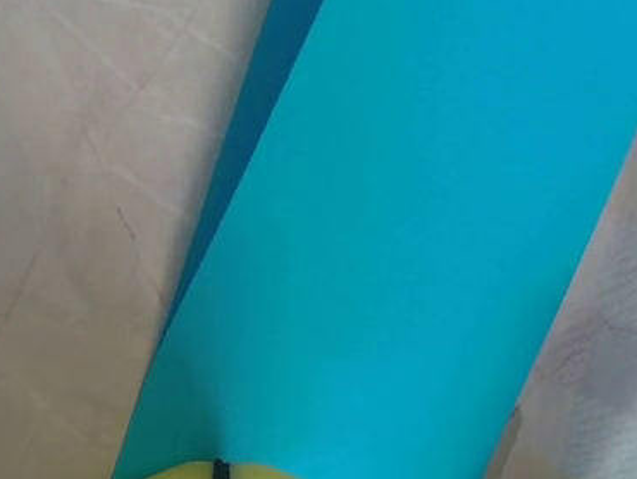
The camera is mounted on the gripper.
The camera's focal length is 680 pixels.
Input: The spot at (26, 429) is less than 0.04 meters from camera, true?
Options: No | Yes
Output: No
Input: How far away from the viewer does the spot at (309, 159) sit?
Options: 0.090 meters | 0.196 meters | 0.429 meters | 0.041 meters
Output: 0.090 meters
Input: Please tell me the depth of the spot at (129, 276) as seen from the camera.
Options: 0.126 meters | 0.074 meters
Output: 0.074 meters
